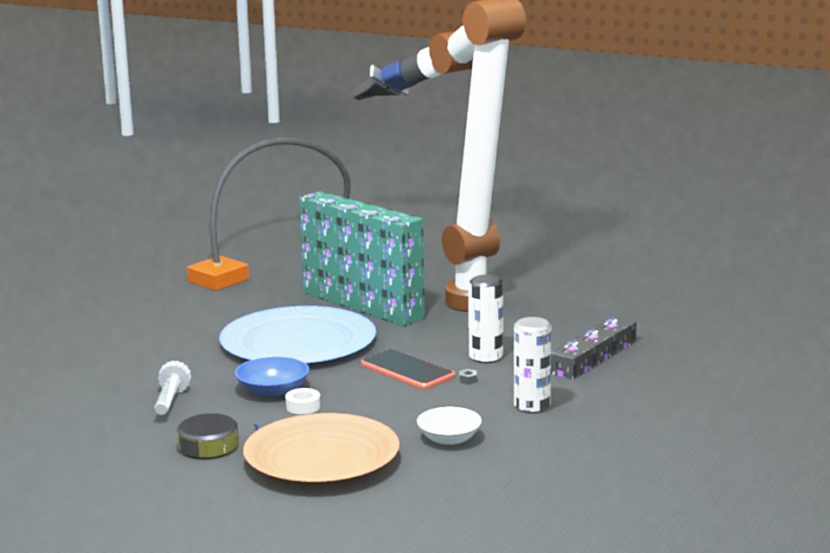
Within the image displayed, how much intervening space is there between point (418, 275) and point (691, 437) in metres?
0.62

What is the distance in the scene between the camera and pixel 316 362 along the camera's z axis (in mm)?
2459

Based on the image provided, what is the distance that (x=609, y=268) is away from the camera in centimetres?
286.4

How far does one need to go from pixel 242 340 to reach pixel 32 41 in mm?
2961

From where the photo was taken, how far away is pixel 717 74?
175.47 inches

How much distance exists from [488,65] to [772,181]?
113.9cm

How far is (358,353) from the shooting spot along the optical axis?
249.0 cm

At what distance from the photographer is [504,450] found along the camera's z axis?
7.031 feet

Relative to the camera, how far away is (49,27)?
17.764 ft

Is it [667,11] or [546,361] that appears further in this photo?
[667,11]

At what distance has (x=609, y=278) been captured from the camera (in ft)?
9.22

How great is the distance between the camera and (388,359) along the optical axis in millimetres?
2442

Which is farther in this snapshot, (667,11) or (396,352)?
(667,11)

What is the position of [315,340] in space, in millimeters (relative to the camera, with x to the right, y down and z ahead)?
(-165, 105, 2540)

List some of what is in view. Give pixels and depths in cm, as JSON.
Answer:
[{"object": "box", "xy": [592, 347], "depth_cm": 240.2}, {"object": "bowl", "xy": [271, 375], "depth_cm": 238.9}]

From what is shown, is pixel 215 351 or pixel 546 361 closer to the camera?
pixel 546 361

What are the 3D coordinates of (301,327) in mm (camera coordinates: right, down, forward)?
(-192, 86, 2597)

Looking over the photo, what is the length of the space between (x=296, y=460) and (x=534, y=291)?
772 mm
